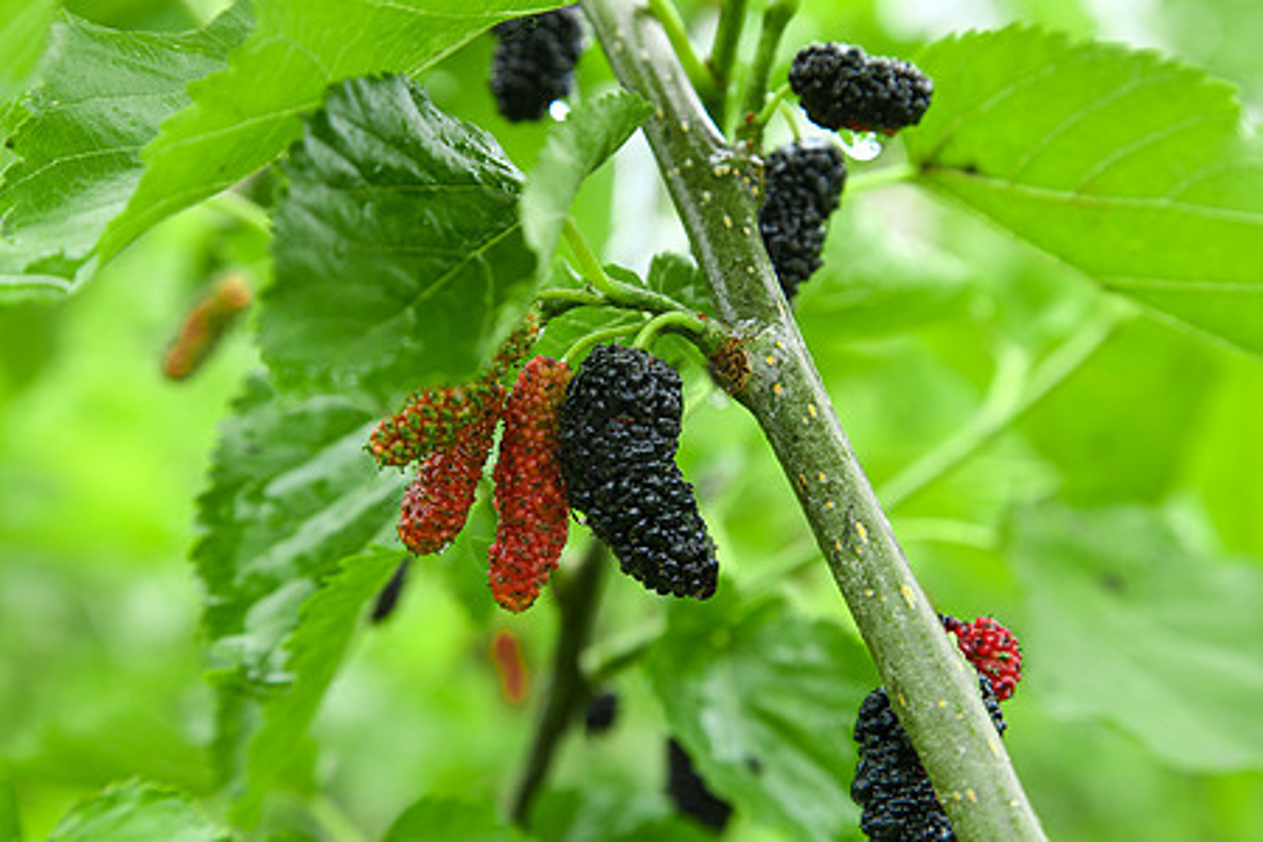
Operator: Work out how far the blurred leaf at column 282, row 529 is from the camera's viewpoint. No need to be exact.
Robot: ~11 inches
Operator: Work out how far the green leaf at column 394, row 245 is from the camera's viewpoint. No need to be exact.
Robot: ~7 inches
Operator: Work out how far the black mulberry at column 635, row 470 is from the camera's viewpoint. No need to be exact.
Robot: ~8 inches
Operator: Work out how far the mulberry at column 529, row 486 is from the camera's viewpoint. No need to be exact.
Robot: ~8 inches
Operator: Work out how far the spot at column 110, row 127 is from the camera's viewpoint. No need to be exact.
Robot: ~8 inches
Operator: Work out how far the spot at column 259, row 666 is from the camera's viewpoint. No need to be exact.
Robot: ~10 inches
